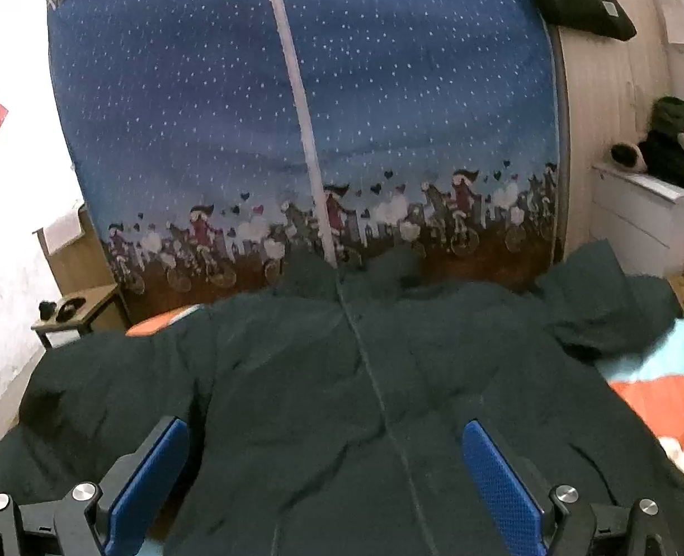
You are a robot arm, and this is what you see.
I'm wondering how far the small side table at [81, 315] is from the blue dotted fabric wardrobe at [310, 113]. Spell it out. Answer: nine hundred six millimetres
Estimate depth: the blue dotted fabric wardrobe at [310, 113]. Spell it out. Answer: eight hundred thirteen millimetres
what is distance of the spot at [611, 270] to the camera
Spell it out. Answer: four hundred thirteen millimetres
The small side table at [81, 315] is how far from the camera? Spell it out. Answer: eight hundred fifty millimetres
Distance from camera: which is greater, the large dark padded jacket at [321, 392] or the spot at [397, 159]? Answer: the spot at [397, 159]
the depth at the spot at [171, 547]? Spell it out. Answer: two hundred two millimetres
